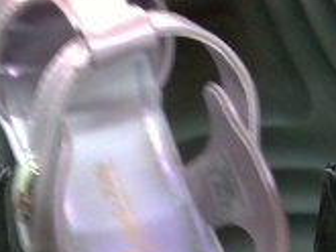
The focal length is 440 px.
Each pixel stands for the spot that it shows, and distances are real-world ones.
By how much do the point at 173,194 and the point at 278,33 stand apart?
110 millimetres

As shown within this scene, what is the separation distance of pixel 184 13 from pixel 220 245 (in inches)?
4.36

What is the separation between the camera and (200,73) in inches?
7.56

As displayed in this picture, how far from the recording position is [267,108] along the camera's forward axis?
19.7cm

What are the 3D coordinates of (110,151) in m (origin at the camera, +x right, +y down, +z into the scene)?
(-0.019, 0.008, 0.145)

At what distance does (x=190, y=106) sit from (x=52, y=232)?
0.353 feet

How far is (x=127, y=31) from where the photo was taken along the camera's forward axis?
0.373 feet

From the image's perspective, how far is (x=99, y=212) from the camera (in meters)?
0.137

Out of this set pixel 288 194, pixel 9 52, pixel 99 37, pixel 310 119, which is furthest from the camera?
pixel 310 119

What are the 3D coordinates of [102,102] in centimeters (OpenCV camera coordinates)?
(-2.2, -0.8, 14.7)

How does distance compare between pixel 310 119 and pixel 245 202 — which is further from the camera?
pixel 310 119

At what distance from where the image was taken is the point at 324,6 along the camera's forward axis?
0.754 ft

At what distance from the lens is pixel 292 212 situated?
173mm

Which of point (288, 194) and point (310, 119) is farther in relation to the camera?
point (310, 119)

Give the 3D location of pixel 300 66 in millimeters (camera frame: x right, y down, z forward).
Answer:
(60, -27, 212)

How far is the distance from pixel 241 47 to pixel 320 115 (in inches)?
1.81

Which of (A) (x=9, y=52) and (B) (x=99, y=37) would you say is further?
(A) (x=9, y=52)

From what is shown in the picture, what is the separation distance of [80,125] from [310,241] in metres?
0.096

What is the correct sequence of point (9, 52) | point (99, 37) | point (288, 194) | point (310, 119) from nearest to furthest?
point (99, 37), point (9, 52), point (288, 194), point (310, 119)

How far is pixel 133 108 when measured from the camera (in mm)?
151

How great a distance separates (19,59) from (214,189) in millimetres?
75

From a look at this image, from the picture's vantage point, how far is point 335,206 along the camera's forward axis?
89mm

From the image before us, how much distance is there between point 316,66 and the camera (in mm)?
214
